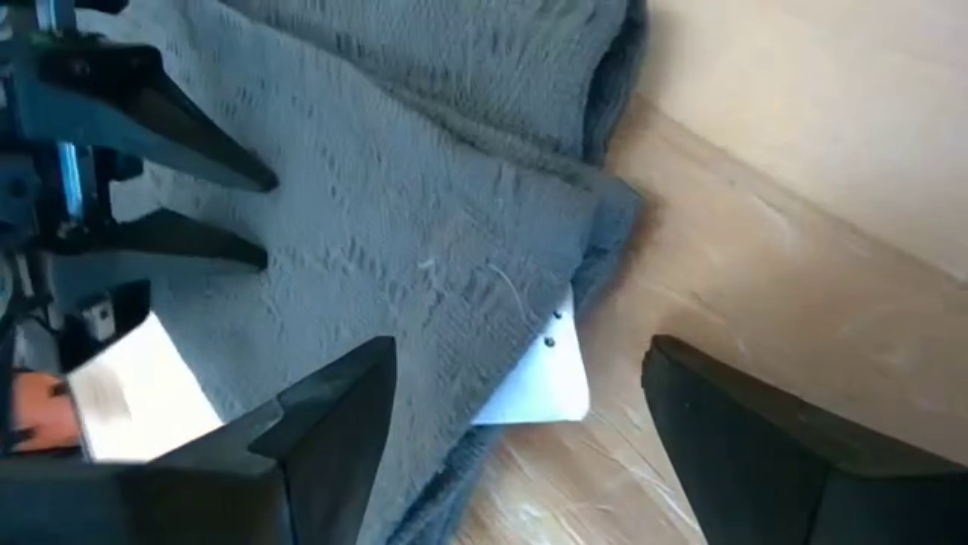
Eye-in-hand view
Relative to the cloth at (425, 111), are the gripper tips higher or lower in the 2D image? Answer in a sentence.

In the 2D image, the gripper tips appear lower than the cloth at (425, 111).

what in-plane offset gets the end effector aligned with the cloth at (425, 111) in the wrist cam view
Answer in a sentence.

For the TCP to aim directly at the cloth at (425, 111), the required in-plane correction is 0.027 metres to the left and 0.050 metres up.

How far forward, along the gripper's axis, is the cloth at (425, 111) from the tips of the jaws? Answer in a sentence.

To be level with the cloth at (425, 111), the gripper must still advance 0.049 metres.

